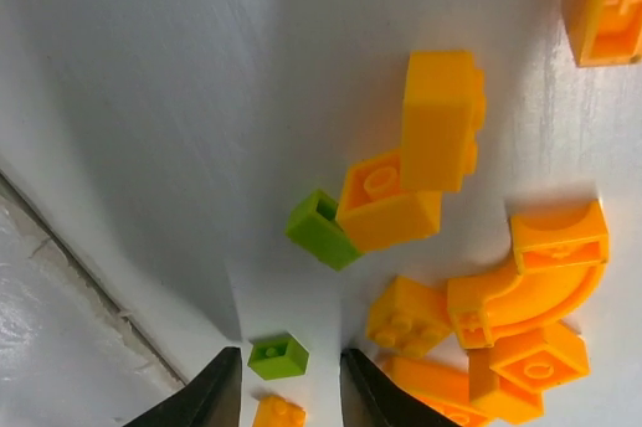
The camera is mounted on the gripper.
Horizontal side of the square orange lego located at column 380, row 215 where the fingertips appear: left
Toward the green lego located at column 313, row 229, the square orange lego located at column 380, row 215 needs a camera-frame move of 1.1 centimeters to the left, 0.1 centimeters down and 1.7 centimeters forward.
